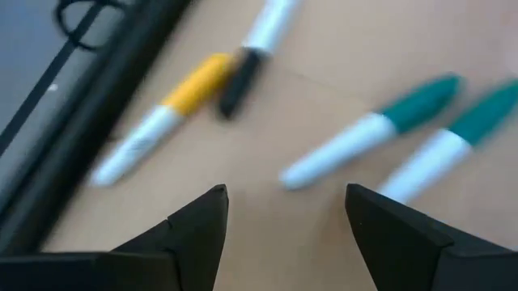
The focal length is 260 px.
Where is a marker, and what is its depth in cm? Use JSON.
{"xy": [385, 124], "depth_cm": 11.6}
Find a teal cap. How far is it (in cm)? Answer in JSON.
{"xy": [422, 103], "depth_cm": 11.4}
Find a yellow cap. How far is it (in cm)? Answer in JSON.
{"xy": [205, 80], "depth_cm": 13.4}
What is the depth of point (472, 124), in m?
0.113
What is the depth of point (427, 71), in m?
0.128
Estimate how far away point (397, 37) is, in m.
0.134
